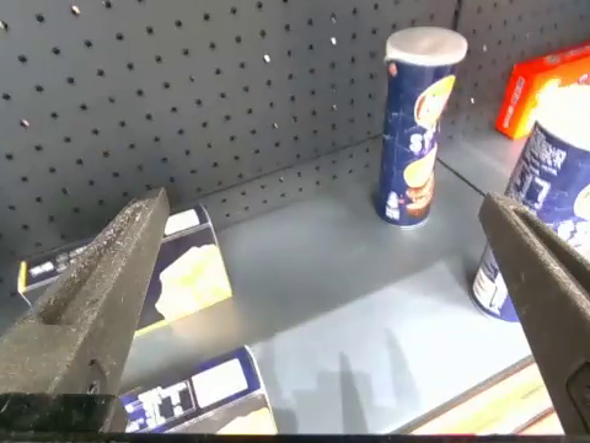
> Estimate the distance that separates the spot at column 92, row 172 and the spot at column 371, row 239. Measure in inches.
11.9
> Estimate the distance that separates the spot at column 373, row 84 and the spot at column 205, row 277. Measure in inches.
11.1
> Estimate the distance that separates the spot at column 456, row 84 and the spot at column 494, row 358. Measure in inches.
13.6
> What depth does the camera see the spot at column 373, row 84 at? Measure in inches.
18.0
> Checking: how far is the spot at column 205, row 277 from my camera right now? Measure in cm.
38.5
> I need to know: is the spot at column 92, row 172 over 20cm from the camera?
Yes
